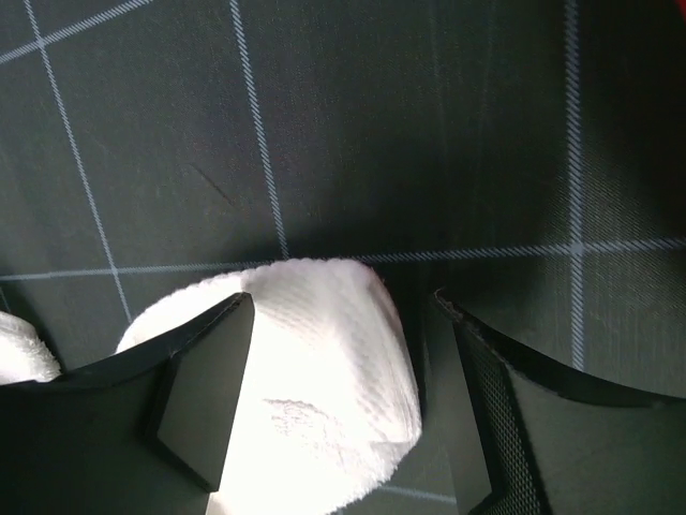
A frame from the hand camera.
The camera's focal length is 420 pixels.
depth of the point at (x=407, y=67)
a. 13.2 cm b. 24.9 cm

a

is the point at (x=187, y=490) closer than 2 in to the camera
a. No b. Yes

a

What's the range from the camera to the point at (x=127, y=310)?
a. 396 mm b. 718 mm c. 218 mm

c

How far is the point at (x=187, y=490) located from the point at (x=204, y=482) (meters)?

0.011 m

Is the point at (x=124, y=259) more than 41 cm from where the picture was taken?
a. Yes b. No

b

